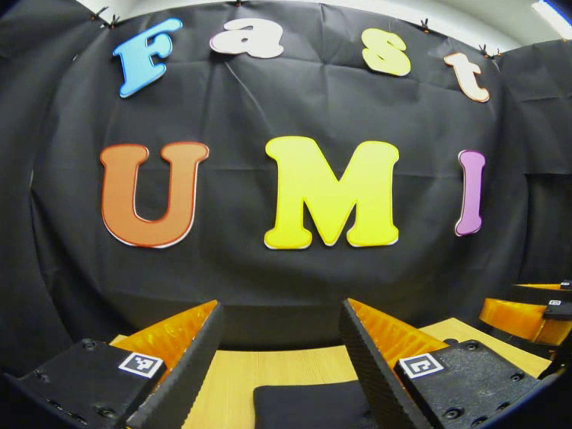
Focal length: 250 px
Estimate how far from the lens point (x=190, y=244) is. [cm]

55.7 cm

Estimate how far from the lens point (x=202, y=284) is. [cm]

55.3 cm

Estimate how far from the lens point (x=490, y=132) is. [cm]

58.6 cm

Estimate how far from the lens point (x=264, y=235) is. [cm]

56.6 cm

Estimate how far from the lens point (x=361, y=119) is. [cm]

57.9 cm

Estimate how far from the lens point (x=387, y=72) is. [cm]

56.6 cm

